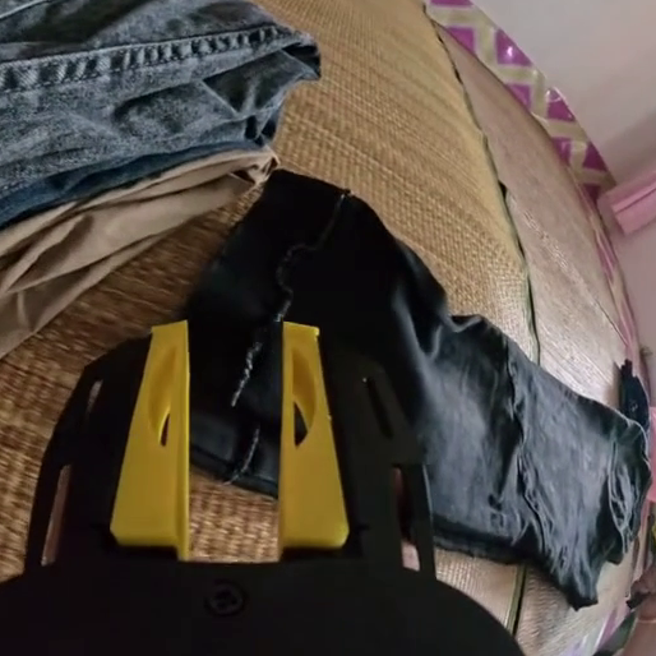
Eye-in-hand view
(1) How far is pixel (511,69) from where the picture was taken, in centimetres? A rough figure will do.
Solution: Roughly 141 cm.
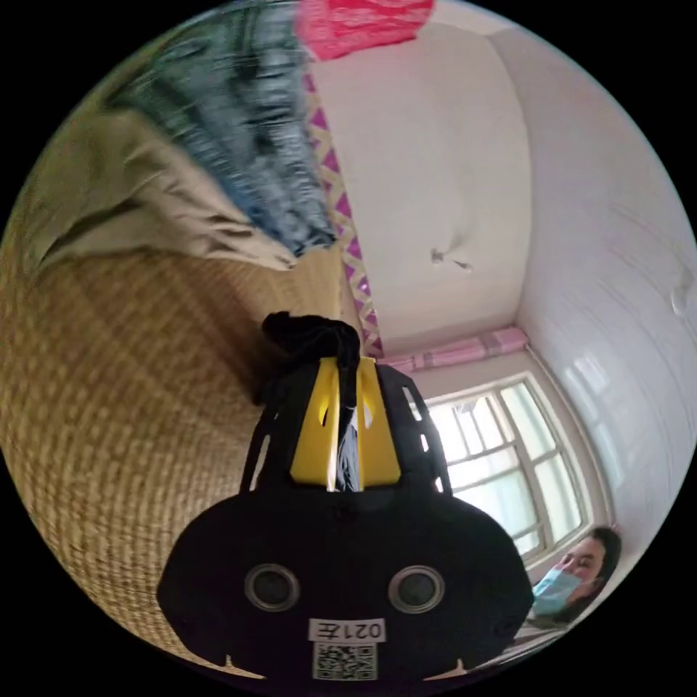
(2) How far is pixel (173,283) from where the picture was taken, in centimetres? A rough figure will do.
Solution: Roughly 13 cm.
